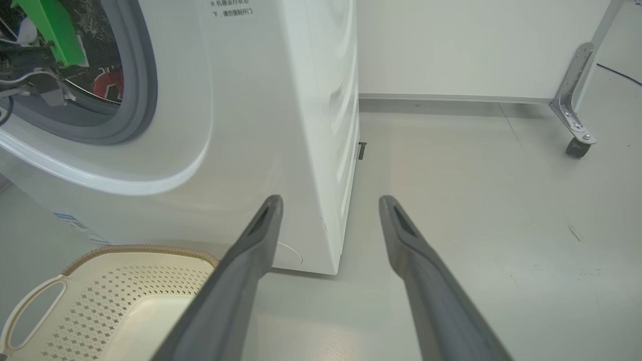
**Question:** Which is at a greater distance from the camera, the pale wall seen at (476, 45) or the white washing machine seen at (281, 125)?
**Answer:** the pale wall

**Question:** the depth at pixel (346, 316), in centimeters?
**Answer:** 39.4 cm

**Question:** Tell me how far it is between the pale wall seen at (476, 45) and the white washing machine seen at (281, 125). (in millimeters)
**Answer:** 656 mm

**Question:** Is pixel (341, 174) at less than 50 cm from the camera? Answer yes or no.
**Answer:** yes

